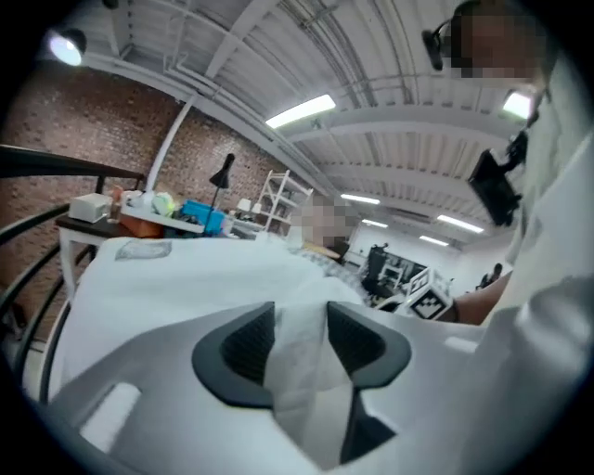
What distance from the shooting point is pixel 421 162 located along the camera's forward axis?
2.103 metres

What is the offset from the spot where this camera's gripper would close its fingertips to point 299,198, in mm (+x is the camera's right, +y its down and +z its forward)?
(-61, -1131, 3990)

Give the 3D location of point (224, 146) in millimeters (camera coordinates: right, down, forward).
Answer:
(-1484, -1703, 2255)

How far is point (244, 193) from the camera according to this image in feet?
9.461

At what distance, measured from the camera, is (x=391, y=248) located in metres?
5.001

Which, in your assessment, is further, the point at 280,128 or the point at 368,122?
the point at 280,128

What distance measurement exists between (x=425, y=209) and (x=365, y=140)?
113.96 inches

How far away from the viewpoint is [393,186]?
342.2cm

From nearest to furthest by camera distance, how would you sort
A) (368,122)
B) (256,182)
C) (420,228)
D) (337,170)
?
(368,122), (256,182), (337,170), (420,228)

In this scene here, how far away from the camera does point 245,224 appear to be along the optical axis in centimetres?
227.0

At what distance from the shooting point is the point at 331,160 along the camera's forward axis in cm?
352.3

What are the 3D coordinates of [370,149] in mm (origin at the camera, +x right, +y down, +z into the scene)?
(1453, -1767, 2507)

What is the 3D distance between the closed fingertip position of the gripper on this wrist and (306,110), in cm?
206.8

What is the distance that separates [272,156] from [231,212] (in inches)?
103.50

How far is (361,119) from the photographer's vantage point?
1.595m

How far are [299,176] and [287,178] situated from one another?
3.997ft

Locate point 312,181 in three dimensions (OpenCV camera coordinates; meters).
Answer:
(0.352, -1.667, 4.259)

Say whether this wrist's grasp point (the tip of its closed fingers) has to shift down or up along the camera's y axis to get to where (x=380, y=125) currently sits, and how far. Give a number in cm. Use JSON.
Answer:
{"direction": "up", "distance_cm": 153.2}

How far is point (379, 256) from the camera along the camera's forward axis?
2.497 metres

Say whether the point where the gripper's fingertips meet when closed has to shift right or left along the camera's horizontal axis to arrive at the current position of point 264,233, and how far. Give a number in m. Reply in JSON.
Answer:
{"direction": "left", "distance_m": 0.350}

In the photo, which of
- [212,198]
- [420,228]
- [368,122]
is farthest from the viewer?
[420,228]

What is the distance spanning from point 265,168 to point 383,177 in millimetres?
2745

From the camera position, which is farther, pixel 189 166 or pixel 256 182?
pixel 256 182

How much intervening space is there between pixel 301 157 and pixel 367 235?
13.532 ft

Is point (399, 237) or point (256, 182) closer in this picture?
point (256, 182)

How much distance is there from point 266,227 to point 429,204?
15.165 feet

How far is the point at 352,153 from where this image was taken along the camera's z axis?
2.907m
